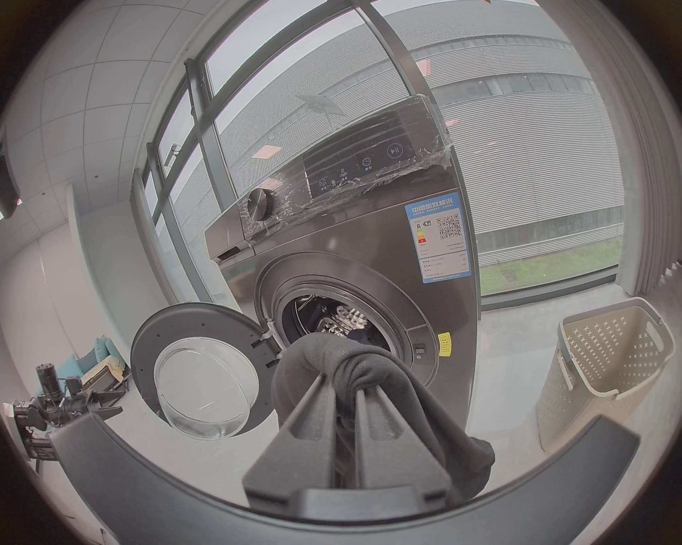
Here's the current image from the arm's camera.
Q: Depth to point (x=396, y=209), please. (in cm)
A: The z-distance from the camera to point (x=396, y=209) is 22.1 cm.
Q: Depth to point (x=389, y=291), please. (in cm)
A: The z-distance from the camera to point (x=389, y=291) is 28.0 cm.
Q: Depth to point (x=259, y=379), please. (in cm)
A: The z-distance from the camera to point (x=259, y=379) is 45.5 cm.
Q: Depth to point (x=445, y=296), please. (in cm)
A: The z-distance from the camera to point (x=445, y=296) is 24.0 cm.
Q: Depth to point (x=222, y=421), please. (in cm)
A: The z-distance from the camera to point (x=222, y=421) is 39.9 cm.
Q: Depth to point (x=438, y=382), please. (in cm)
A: The z-distance from the camera to point (x=438, y=382) is 31.0 cm.
